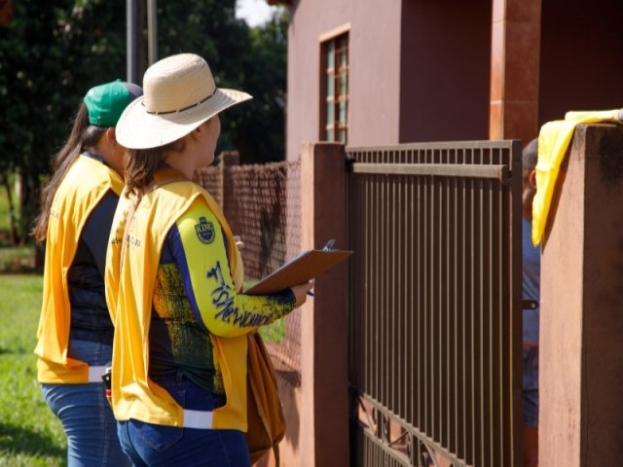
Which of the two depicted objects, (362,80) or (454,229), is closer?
(454,229)

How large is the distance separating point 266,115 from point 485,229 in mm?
24118

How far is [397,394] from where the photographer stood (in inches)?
169

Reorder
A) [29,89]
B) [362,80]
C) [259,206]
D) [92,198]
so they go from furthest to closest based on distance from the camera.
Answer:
[29,89] → [362,80] → [259,206] → [92,198]

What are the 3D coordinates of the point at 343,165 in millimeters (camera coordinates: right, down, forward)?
(147, -315, 4984)

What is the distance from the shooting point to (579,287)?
2.73 metres

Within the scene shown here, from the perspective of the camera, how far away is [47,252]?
12.8 feet

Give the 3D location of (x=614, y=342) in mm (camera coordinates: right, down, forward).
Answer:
(778, 281, 2750)

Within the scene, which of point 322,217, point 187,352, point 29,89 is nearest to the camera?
point 187,352

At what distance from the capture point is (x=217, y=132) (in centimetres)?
324

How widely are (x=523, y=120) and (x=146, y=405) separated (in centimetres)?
335

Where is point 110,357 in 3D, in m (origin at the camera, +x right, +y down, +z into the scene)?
(-0.73, 0.45, 3.87)

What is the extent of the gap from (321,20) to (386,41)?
7.32ft

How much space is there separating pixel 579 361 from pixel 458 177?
95 cm

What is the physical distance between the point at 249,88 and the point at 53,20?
6.81 meters

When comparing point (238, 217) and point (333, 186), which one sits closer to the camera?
point (333, 186)

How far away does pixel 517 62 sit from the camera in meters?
5.93

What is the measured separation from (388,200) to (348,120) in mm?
5539

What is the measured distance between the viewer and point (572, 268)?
9.11 ft

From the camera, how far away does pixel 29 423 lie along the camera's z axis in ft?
26.4

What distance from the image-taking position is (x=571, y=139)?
2777mm

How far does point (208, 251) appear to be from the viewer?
2953 mm
